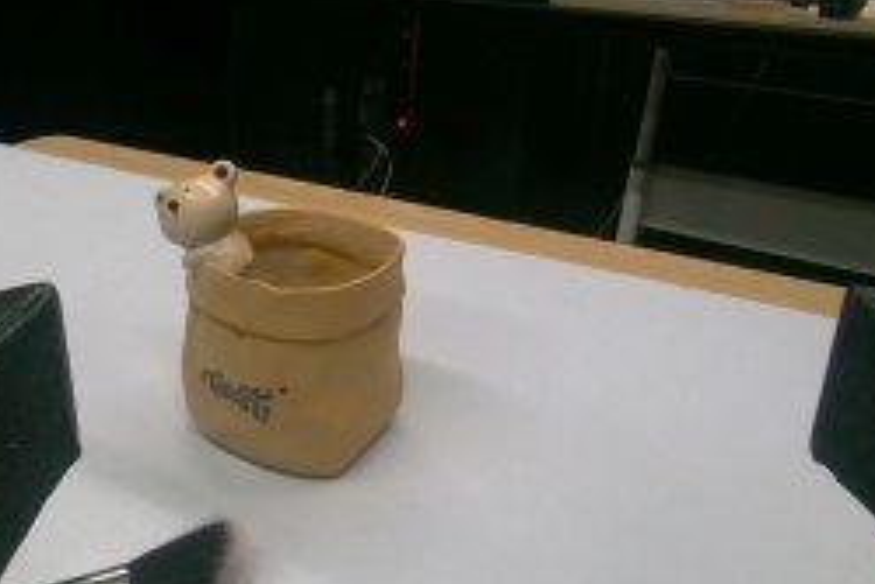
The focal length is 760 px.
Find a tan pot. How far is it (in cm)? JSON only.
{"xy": [292, 358], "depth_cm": 25.0}
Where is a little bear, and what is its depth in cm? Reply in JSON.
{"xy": [194, 201], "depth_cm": 25.0}
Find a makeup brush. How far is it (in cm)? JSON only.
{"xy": [183, 582], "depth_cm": 21.6}
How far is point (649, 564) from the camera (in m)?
0.242
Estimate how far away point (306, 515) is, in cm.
25.9
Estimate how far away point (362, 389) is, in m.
0.266
